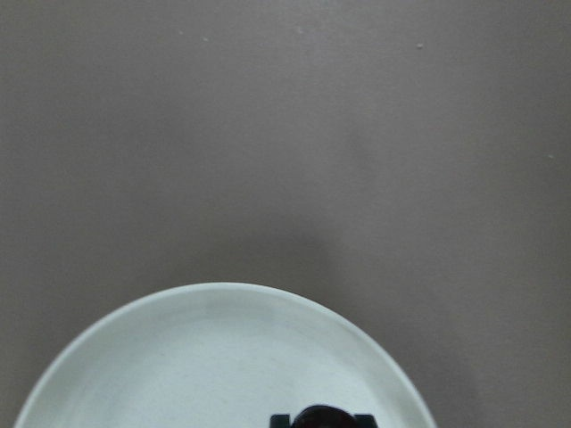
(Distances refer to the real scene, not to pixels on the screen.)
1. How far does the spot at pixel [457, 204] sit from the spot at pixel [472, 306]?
5 cm.
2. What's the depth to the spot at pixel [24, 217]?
22 cm.
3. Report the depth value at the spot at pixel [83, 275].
21 cm.
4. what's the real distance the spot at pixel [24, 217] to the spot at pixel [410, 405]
22 cm.
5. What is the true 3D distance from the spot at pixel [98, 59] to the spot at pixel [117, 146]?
5 cm.
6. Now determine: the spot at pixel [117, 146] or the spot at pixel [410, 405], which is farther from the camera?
The spot at pixel [117, 146].
